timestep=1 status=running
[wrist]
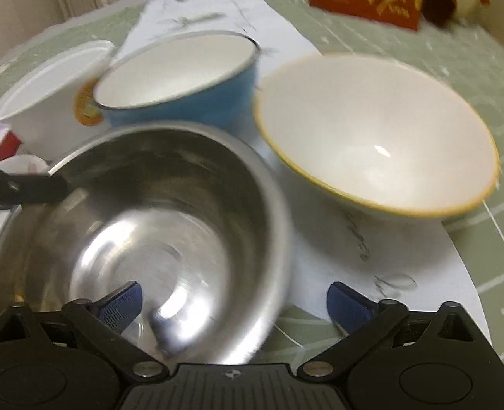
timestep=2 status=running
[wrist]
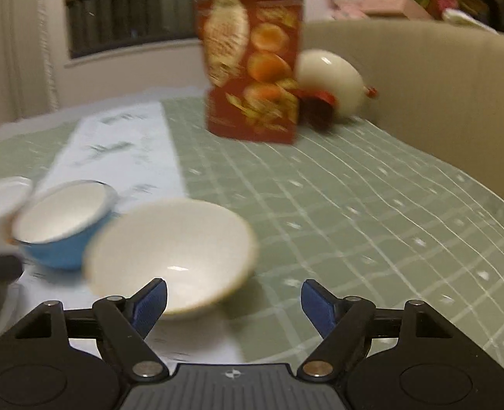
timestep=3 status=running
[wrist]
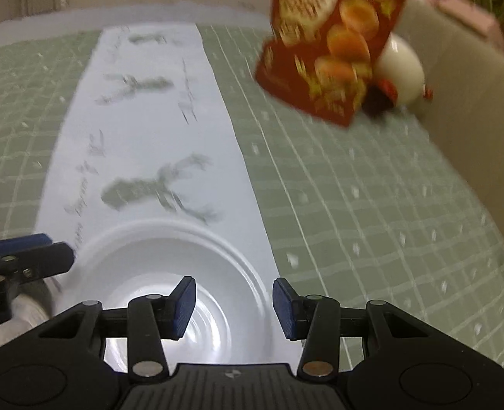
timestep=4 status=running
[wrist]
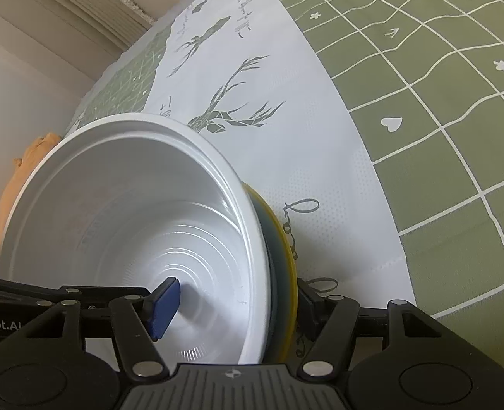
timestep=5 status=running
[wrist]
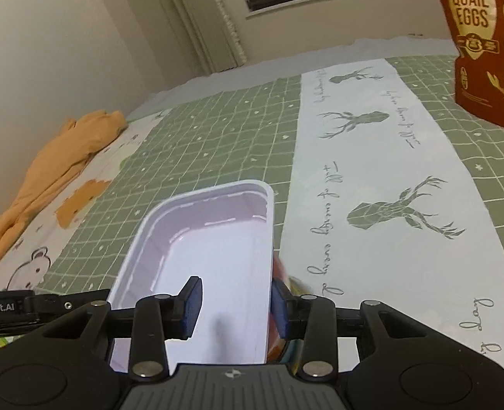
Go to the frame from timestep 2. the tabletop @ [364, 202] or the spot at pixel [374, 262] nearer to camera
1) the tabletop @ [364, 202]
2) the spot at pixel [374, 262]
2) the spot at pixel [374, 262]
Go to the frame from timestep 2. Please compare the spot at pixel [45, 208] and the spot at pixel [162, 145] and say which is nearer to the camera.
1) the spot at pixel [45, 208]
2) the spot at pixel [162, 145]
1) the spot at pixel [45, 208]
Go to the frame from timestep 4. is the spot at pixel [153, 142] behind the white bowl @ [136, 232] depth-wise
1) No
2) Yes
1) No
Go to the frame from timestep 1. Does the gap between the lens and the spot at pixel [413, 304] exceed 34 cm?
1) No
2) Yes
1) No
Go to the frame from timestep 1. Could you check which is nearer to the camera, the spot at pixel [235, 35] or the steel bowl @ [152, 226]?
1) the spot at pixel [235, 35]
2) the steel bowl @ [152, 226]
2) the steel bowl @ [152, 226]
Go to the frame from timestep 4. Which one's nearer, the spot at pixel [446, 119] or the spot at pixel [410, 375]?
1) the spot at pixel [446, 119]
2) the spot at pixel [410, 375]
2) the spot at pixel [410, 375]
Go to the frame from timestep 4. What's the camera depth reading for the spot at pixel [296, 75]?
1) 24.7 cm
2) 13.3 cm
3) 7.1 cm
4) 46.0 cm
1) 24.7 cm
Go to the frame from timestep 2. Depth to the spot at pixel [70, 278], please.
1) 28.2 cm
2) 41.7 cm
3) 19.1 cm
1) 28.2 cm
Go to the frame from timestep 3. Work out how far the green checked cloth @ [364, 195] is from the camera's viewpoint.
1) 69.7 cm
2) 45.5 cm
2) 45.5 cm
